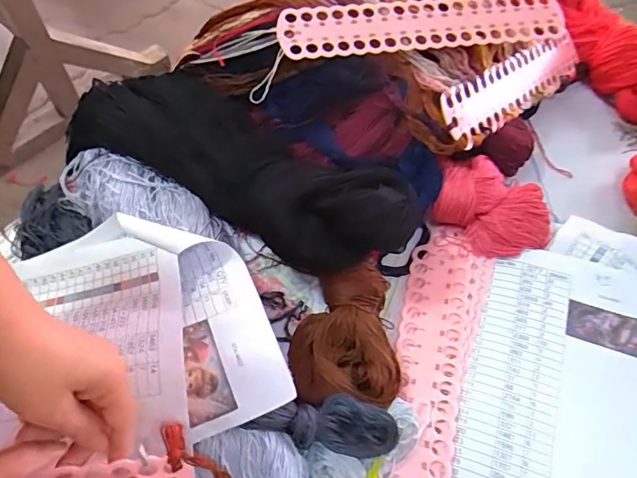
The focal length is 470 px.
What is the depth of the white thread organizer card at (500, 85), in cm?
50.7
